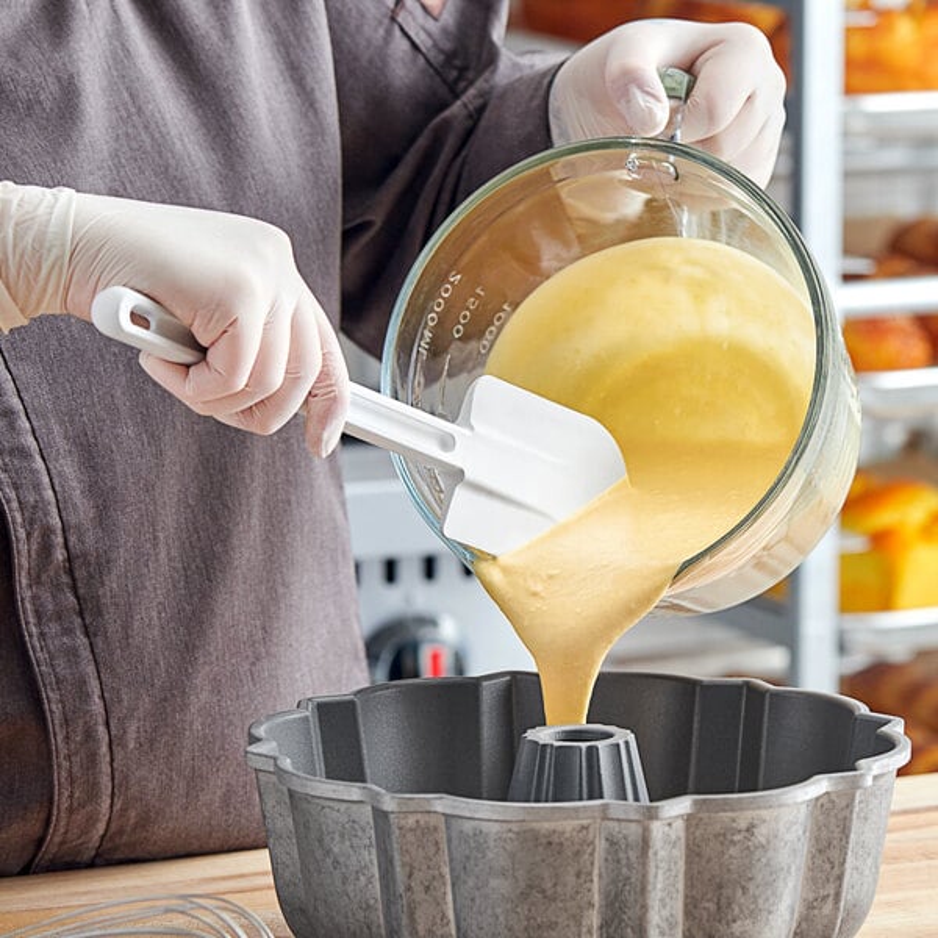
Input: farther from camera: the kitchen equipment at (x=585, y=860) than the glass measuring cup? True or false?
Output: False
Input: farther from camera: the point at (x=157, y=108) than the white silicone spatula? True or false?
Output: True
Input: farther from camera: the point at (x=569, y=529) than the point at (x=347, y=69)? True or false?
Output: False
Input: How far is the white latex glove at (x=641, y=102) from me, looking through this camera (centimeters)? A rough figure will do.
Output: Approximately 114 centimetres
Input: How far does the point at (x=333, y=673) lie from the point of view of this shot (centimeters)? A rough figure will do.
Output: Approximately 129 centimetres
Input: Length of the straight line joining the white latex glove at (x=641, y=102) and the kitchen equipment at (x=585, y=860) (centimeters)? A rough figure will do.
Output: Approximately 40 centimetres
